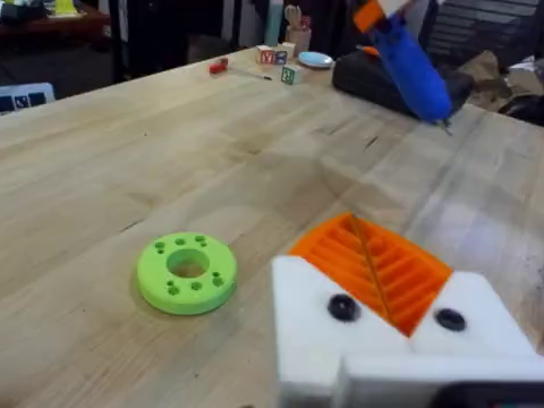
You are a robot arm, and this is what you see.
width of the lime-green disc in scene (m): 0.086
